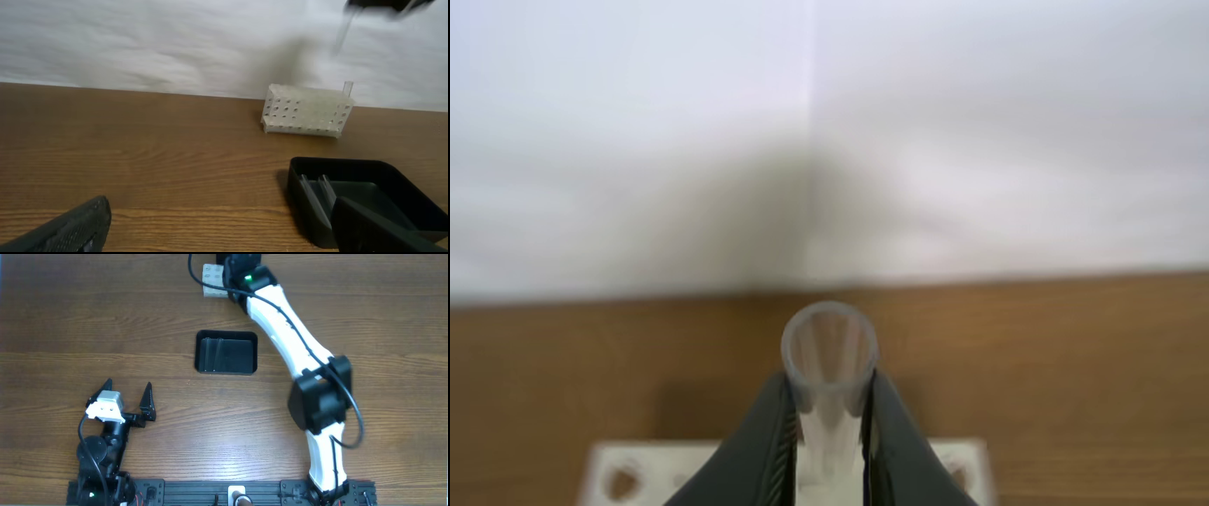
quick check: the tray near (364, 171) left or right of the tool tip
right
What is the Euclidean distance from the gripper fingertips to the rack near (306, 110)? Give it in cm.
44
How far forward is the tray near (364, 171), measured from the fingertips along where the gripper points? Give it in cm.
24
